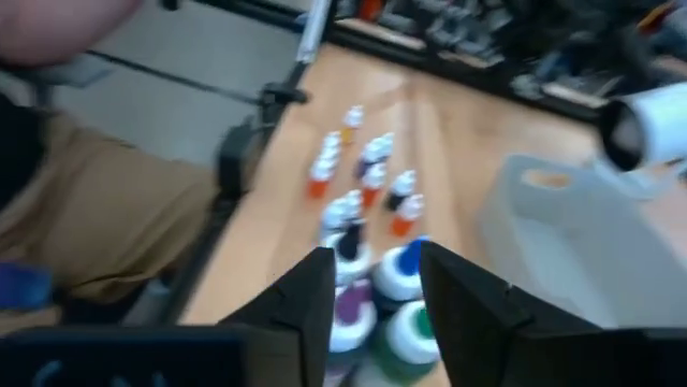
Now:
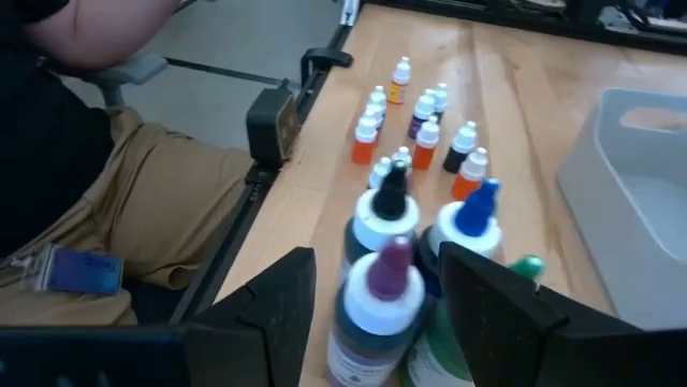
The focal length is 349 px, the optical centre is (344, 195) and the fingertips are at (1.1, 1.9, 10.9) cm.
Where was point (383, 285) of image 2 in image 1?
[343, 313]
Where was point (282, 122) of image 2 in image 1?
[248, 158]
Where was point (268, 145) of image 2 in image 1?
[233, 178]
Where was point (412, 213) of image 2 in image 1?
[366, 256]
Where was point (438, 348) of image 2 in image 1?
[383, 363]
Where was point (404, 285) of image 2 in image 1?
[356, 315]
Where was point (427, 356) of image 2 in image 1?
[373, 369]
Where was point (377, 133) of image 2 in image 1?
[330, 173]
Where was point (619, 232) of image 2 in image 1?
[514, 271]
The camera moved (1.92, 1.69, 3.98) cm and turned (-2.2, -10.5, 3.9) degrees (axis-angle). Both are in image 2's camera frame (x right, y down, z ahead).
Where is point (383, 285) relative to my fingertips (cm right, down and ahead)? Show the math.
Match in image 1: (343, 313)
Lens distortion: small
Corrected for the turn = (343, 313) rotated by (2.2, 10.5, -3.9) degrees = (415, 298)
Shift in x = 415 − 383 = 32 px
Pixels from centre = 415 − 344 = 71 px
Depth = (focal length × move right − pixels from centre × move ahead) / shift = (349 × 1.92 − 71 × 3.98) / 32 = (670.08 − 282.58) / 32 = 387.5 / 32 = 12.1 cm
Right of the camera = (x − centre x) × depth / focal length = (383 − 344) × 12.1 / 349 = 1.4 cm
Down from the camera = (y − centre y) × depth / focal length = (285 − 195) × 12.1 / 349 = 3.1 cm
From the fingertips = (right, down, depth) − fingertips = (1.4, 3.1, 12.1) − (1.1, 1.9, 10.9) = (0.3, 1.2, 1.2) cm
Is that point where the fingertips would close? maybe
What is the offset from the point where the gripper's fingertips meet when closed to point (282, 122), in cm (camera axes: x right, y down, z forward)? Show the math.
Match in image 1: (248, 158)
Lens distortion: small
Corrected for the turn = (248, 158) rotated by (2.2, 10.5, -3.9) degrees = (311, 150)
Shift in x = 311 − 282 = 29 px
Pixels from centre = 311 − 344 = -33 px
Depth = (focal length × move right − pixels from centre × move ahead) / shift = (349 × 1.92 − (-33) × 3.98) / 29 = (670.08 − (-131.34)) / 29 = 801.42 / 29 = 27.6 cm
Right of the camera = (x − centre x) × depth / focal length = (282 − 344) × 27.6 / 349 = -4.9 cm
Down from the camera = (y − centre y) × depth / focal length = (122 − 195) × 27.6 / 349 = -5.8 cm
From the fingertips = (right, down, depth) − fingertips = (-4.9, -5.8, 27.6) − (1.1, 1.9, 10.9) = (-6.0, -7.7, 16.7) cm
Is that point where the fingertips would close? no
